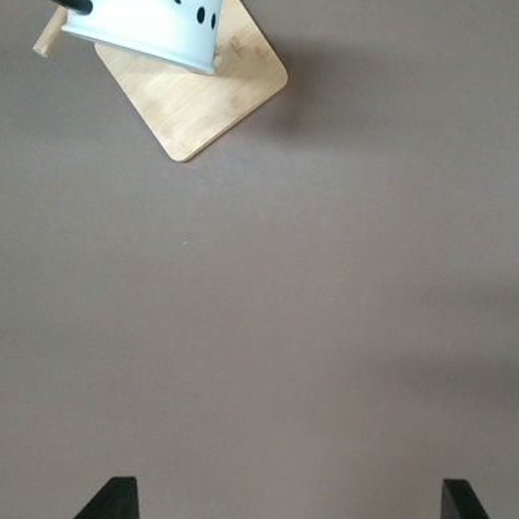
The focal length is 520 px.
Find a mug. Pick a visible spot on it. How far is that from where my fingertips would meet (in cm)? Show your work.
Where the fingertips would meet: pixel (290, 506), depth ≈ 16.4 cm
Mug: pixel (145, 21), depth ≈ 30.1 cm
Forward = object depth − fingertip depth = 30.1 − 16.4 = 13.7 cm
Right of the fingertips ≈ -9.4 cm
Down from the fingertips ≈ -23.4 cm
Total distance = √(forward² + right² + down²) = √(13.7² + (-9.4)² + (-23.4)²) = 28.7 cm
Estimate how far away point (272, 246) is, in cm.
59.7
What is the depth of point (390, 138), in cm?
56.5
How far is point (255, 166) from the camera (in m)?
0.58
